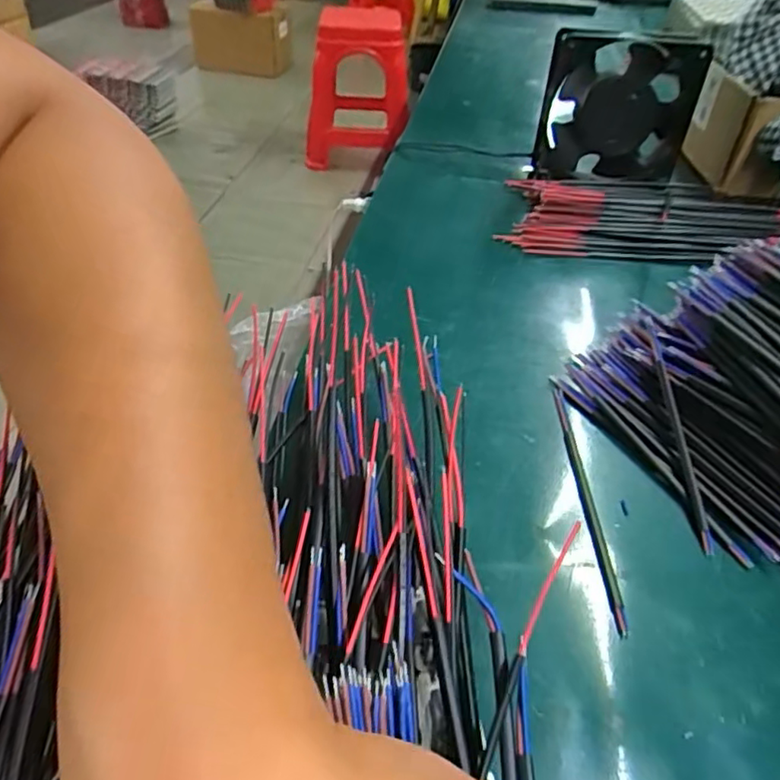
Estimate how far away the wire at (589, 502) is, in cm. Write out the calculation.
Edge pixels: (554, 389), (625, 637)
Actual size ≈ 12.8 cm
Apparent size = √((625 - 554)² + (637 - 389)²) = 258 px
Focal length ≈ 610 px
Depth = focal length × actual size / apparent size = 610 × 12.8 / 258 = 30.3 cm
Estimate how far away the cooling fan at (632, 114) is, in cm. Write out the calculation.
Edge pixels: (541, 105), (695, 105)
Actual size ≈ 13.4 cm
Apparent size = 695 - 541 = 154 px
Depth = focal length × actual size / apparent size = 610 × 13.4 / 154 = 53.1 cm
